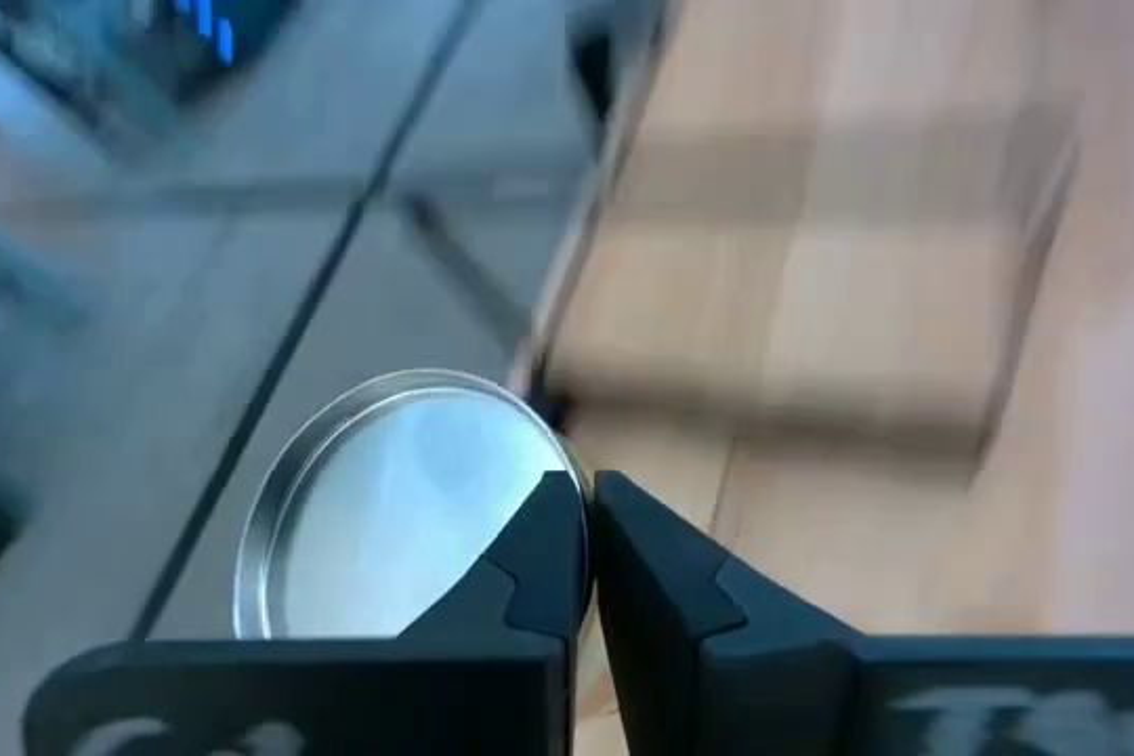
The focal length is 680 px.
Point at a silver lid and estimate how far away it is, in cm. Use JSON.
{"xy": [404, 475], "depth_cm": 12.3}
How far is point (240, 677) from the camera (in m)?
0.036
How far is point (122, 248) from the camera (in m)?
2.558
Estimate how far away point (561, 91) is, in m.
1.919
